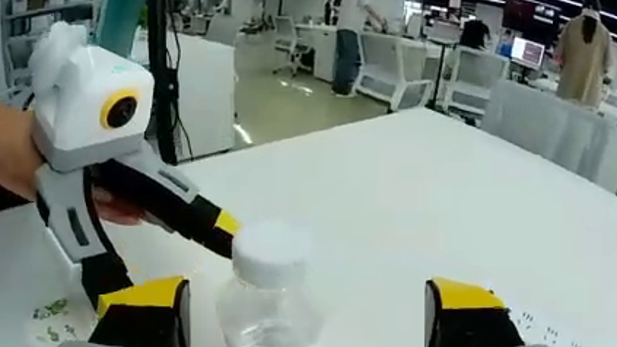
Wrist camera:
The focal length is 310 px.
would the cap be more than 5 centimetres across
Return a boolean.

False

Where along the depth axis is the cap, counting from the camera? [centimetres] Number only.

11.9

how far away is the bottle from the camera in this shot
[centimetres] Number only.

12.6

